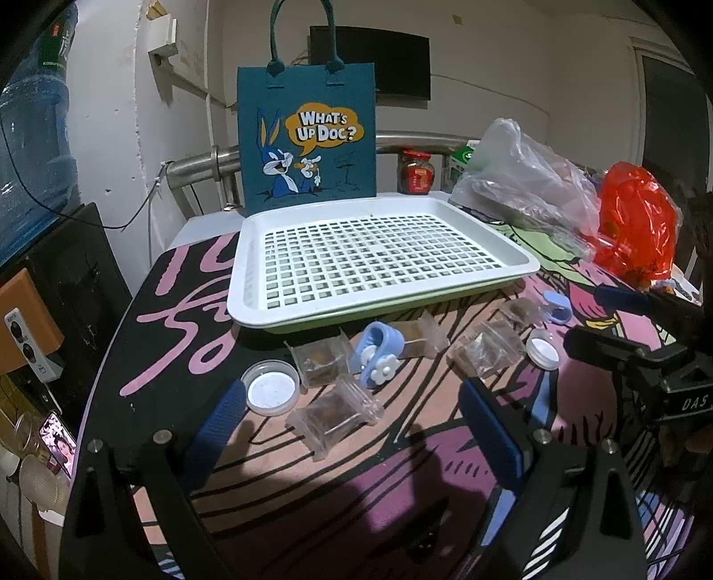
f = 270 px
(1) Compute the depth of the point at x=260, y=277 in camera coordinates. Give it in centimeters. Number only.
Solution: 27.1
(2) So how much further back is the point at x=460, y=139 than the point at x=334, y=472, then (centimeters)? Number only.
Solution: 45.8
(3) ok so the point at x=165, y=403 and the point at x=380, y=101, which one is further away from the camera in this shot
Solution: point at x=380, y=101
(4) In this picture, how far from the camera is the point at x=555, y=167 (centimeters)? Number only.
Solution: 37.4
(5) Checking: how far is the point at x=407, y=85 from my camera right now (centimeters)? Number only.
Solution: 124.8
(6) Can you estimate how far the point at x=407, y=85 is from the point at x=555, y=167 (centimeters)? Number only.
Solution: 135.7
